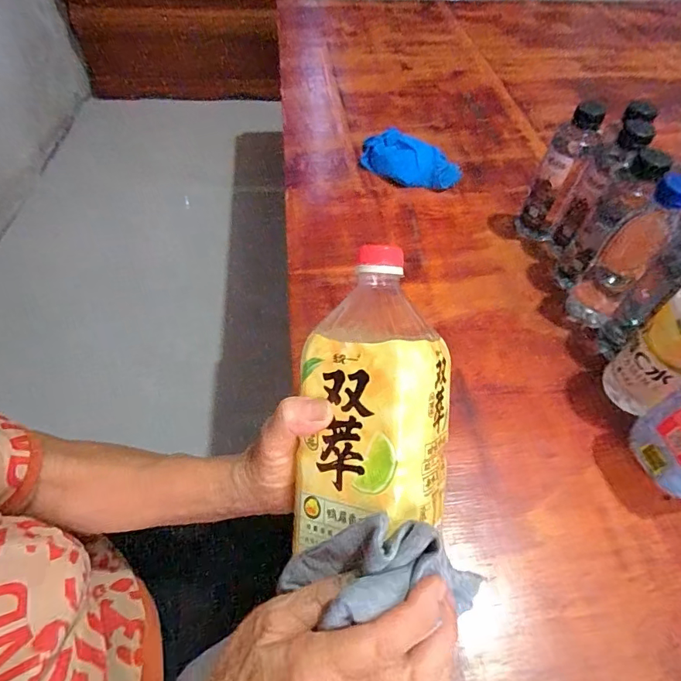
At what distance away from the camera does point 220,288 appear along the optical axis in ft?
4.283

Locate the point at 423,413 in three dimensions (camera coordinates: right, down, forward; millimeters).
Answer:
(46, 40, 265)

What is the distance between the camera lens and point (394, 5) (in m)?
1.204

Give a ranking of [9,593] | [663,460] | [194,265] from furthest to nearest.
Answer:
[194,265], [663,460], [9,593]

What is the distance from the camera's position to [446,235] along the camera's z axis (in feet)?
2.076

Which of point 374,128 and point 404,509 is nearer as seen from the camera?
point 404,509

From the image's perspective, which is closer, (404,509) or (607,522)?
(404,509)

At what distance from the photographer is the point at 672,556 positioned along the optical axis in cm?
41.1

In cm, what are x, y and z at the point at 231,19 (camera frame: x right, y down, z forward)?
(-40.9, -120.7, 163.2)

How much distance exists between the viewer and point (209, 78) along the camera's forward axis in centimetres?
181.4

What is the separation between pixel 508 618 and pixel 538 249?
446 mm

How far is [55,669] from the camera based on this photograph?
29.8 cm

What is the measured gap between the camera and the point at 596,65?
1013 mm

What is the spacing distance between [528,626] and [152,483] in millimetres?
308

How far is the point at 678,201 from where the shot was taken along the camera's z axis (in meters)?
0.429

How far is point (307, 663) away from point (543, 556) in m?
0.254

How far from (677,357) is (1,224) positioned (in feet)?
5.537

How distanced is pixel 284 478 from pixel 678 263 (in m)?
0.423

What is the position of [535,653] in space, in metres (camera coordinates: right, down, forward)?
(0.146, 0.234, 0.369)

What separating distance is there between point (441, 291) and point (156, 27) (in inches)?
68.76

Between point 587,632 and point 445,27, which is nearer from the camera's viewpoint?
point 587,632

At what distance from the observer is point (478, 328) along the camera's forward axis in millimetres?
538

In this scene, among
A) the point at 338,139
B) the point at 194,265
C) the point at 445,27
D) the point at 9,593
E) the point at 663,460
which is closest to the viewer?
the point at 9,593
